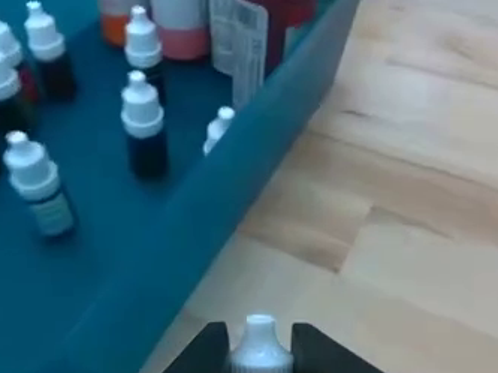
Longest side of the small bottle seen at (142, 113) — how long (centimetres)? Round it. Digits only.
5
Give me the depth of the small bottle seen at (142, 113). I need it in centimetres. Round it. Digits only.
21
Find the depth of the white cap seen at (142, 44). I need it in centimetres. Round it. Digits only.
24
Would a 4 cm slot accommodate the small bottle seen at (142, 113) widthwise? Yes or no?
Yes
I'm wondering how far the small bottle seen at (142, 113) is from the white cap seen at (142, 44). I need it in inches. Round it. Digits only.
2
